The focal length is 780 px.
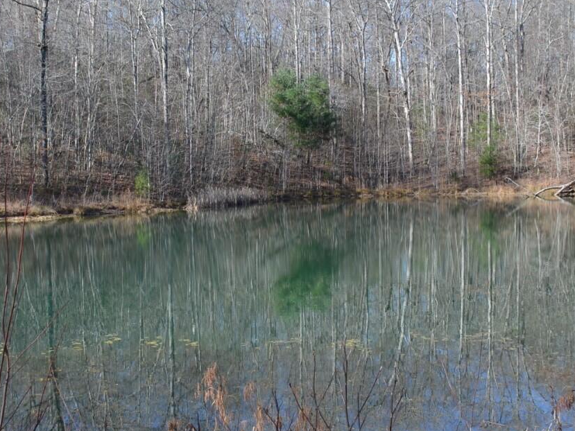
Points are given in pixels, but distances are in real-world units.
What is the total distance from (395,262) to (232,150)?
75.3 feet

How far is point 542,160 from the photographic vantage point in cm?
4475

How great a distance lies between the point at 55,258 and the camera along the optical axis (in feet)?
64.7

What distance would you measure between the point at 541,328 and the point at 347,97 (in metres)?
36.8

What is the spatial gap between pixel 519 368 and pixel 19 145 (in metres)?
29.4

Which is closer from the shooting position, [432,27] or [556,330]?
[556,330]

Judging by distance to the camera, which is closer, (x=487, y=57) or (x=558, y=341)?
(x=558, y=341)

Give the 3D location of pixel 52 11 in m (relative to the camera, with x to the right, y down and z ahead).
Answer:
(-12.57, -10.89, 41.63)

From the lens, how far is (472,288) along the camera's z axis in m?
15.3

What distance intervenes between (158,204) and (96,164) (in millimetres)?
3682

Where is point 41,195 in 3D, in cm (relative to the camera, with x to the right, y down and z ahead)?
(-984, -79, 3097)

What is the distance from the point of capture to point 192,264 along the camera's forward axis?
1894cm

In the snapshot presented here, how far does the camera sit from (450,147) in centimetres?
4514

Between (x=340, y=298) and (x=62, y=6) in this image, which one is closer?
(x=340, y=298)

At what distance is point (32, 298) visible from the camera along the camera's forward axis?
1447 cm

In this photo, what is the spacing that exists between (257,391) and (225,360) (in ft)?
5.12

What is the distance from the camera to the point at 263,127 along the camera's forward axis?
42.5 metres

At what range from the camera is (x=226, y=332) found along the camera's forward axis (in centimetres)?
1161

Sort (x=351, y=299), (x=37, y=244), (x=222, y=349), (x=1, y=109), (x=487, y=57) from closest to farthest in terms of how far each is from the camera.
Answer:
(x=222, y=349), (x=351, y=299), (x=37, y=244), (x=1, y=109), (x=487, y=57)

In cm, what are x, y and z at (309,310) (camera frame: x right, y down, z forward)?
(37, 162, 1329)

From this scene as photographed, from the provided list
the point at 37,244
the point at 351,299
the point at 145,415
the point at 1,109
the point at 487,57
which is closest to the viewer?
the point at 145,415

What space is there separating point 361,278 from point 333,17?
3619 cm

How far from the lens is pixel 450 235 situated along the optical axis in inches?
971
